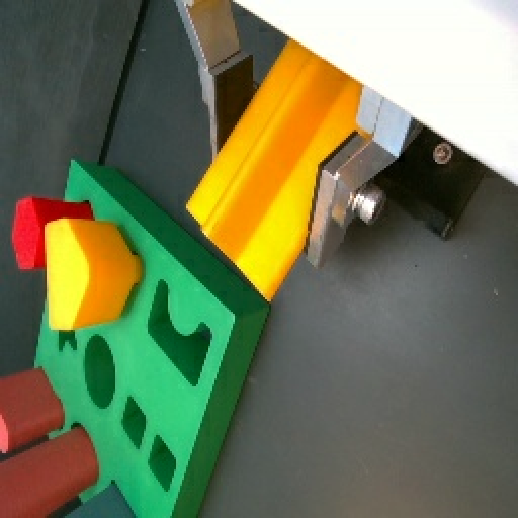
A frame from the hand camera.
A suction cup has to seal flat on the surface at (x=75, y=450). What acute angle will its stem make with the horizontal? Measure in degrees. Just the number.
2

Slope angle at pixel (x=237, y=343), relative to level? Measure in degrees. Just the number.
89

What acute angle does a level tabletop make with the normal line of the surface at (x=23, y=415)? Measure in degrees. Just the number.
2

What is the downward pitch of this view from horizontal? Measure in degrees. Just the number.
59

